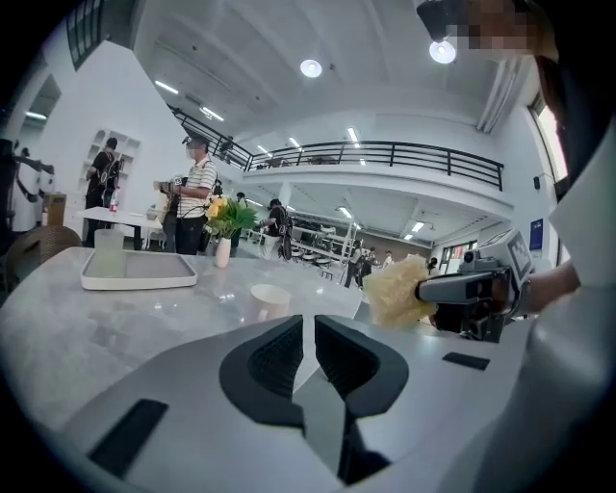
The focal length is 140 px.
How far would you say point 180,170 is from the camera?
2.449 metres

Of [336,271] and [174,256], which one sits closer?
[174,256]

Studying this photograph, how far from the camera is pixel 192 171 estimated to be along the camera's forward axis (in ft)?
3.769

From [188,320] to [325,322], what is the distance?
0.985ft

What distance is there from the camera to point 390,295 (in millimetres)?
152

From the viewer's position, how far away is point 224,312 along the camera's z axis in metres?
0.296

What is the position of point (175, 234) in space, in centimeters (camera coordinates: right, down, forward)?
(-148.1, -11.5, 128.4)

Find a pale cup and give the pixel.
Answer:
(269,299)

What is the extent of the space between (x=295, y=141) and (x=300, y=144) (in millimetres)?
209

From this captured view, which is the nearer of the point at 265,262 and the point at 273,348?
the point at 273,348

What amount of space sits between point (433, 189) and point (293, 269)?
2.973m

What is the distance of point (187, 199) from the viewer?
1167 mm

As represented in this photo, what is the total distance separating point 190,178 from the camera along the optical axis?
3.795ft

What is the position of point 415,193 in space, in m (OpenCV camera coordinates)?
(2.019, -0.981, 2.302)

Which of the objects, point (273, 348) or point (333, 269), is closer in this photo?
point (273, 348)

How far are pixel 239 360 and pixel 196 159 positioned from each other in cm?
179.2

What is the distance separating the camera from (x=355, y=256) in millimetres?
3875

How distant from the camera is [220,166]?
4354 mm
